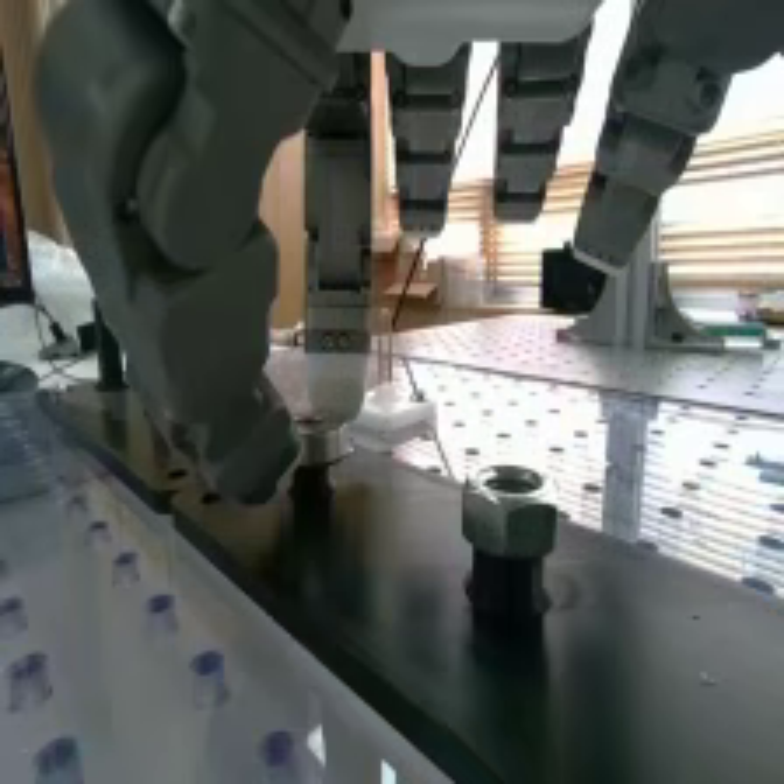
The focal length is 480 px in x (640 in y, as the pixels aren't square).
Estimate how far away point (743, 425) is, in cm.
22.7
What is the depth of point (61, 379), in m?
0.678
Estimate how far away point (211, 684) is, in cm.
8.8
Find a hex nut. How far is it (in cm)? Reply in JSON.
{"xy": [509, 512], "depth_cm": 9.1}
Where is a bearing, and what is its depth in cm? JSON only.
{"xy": [320, 446], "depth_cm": 13.9}
